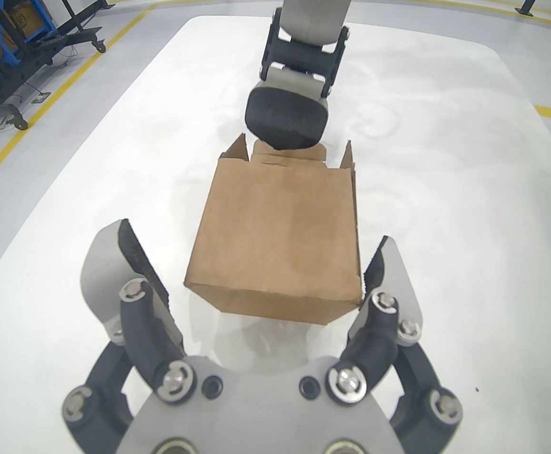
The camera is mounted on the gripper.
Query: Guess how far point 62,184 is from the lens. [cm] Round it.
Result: It's 23 centimetres away.
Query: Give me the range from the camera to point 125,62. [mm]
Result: Roughly 1608 millimetres.
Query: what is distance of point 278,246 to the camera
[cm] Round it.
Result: It's about 11 centimetres away.
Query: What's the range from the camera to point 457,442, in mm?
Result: Approximately 132 millimetres.
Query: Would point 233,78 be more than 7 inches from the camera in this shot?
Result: yep
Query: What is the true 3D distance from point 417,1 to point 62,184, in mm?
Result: roughly 3131 millimetres
